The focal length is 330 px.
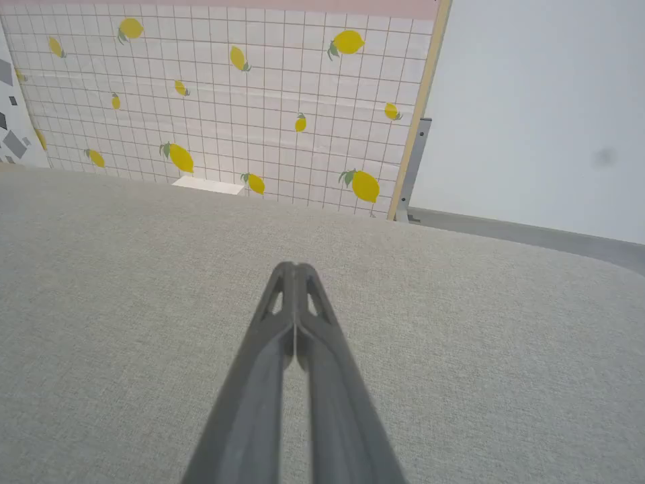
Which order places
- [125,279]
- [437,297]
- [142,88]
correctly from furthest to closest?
1. [142,88]
2. [437,297]
3. [125,279]

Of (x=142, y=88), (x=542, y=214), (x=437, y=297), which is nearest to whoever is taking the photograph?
(x=437, y=297)

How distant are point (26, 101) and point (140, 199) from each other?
1.02 m

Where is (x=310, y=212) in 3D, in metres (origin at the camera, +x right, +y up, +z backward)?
(-0.017, 0.042, -0.483)

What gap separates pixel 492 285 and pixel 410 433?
0.706 feet

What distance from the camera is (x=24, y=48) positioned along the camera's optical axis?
2.973ft

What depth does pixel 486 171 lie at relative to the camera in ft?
3.60

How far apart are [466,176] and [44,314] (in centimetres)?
113.7

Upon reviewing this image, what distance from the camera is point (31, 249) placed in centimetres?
33.3

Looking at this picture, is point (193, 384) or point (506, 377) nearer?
point (193, 384)

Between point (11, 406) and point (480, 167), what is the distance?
1.19 m

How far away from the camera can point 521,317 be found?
1.138 feet

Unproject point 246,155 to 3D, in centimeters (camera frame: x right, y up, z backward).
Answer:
(-23.0, 26.4, -99.5)

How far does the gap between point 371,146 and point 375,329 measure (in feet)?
2.33

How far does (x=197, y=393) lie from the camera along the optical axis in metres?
0.23

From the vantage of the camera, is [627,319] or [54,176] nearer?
[627,319]

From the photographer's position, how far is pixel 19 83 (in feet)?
3.19

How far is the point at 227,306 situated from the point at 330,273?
0.380ft

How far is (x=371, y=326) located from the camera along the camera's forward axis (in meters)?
0.31

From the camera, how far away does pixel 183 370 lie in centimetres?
24.6

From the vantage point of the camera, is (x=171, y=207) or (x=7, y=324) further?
(x=171, y=207)

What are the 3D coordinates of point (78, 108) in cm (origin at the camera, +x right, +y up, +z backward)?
(-79.4, 43.9, -98.9)

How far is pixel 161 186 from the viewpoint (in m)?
0.52
